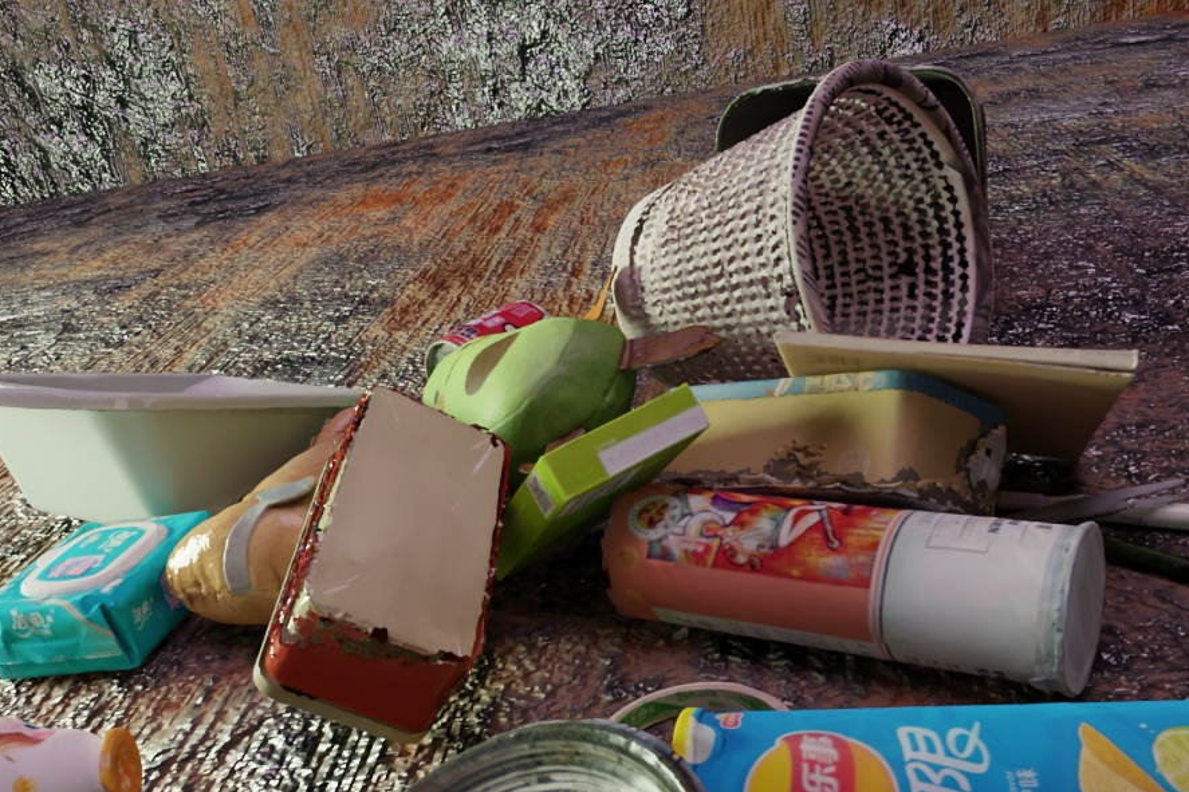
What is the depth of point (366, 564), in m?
0.542
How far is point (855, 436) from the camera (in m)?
0.597
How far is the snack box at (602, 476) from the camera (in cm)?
63.1
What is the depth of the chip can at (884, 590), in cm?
55.6
